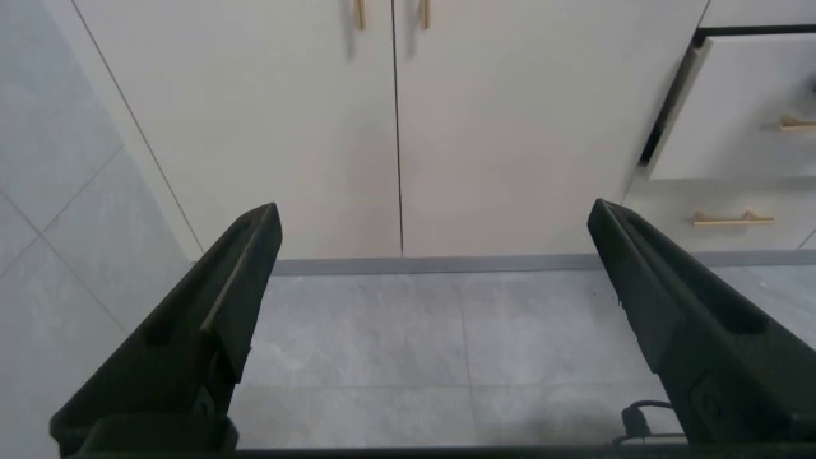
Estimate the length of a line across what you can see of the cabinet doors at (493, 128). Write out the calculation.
Actual size ≈ 39.2 cm
Endpoints: (399, 128), (649, 128)
Size in the image = 649 - 399 = 250 px
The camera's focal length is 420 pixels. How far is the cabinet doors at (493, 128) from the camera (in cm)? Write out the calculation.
Distance from the camera = focal length × actual size / size in the image = 420 × 39.2 / 250 = 65.9 cm
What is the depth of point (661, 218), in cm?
79.0
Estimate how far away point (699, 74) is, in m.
0.581
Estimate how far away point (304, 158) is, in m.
0.690
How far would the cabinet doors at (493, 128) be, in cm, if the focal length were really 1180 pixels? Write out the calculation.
Distance from the camera = focal length × actual size / size in the image = 1180 × 39.2 / 250 = 185.0 cm
